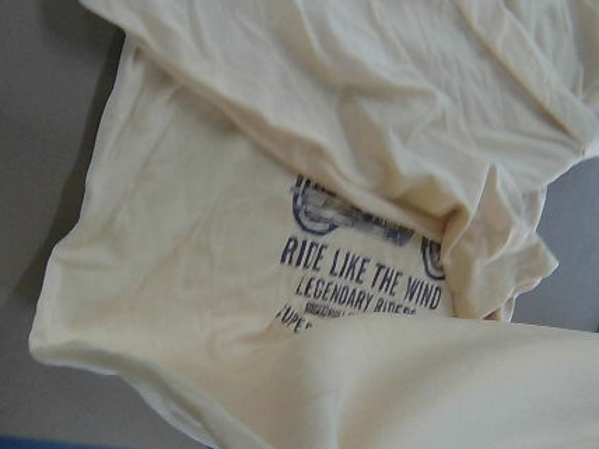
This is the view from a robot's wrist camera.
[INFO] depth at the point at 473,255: 0.460 m
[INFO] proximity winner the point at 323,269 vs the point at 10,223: the point at 10,223
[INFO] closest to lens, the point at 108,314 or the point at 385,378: the point at 385,378
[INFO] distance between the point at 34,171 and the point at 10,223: 0.025 m
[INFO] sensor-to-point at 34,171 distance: 0.277 m
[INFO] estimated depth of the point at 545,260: 0.502 m
